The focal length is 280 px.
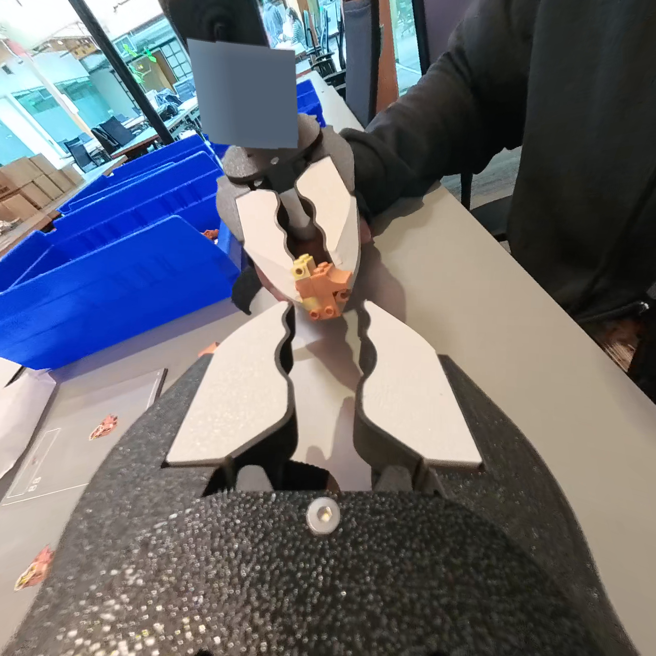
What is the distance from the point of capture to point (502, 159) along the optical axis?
1.725m

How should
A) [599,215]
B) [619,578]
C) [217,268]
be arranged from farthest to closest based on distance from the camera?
[217,268]
[599,215]
[619,578]

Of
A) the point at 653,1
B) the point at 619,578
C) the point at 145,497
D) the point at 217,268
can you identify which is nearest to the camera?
the point at 145,497

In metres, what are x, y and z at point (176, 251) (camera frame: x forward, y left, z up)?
(0.254, 0.140, 0.071)

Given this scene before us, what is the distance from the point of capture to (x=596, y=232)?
0.202 metres

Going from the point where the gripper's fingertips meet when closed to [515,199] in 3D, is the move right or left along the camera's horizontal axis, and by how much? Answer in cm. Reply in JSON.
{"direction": "right", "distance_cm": 20.4}

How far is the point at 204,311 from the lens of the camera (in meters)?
0.313

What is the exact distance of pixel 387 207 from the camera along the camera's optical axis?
0.314 meters

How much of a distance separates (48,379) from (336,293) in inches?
14.17

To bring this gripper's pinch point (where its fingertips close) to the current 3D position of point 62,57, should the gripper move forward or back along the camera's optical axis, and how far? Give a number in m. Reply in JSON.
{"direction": "forward", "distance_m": 4.592}

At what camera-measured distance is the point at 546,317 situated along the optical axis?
179 mm

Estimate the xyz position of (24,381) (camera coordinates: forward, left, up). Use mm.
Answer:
(278, 307, -54)

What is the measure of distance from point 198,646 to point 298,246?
0.209m

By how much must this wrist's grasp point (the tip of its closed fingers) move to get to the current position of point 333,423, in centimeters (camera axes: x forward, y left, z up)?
(3.7, -0.5, -7.4)

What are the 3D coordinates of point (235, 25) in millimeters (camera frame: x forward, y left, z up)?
(143, 48, 157)

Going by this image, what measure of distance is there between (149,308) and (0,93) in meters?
7.580

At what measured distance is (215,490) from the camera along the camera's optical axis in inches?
2.35

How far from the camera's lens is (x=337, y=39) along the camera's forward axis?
11.141 feet

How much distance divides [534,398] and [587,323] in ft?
0.395

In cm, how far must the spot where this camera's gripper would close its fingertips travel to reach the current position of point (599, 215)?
21.4

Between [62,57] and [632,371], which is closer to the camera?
[632,371]

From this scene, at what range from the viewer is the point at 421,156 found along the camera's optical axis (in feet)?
0.938

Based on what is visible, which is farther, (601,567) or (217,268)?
(217,268)

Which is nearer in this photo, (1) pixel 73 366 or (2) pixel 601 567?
(2) pixel 601 567

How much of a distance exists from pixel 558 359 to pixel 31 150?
7.180 m

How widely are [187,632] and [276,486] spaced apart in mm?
139

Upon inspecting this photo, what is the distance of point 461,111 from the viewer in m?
0.296
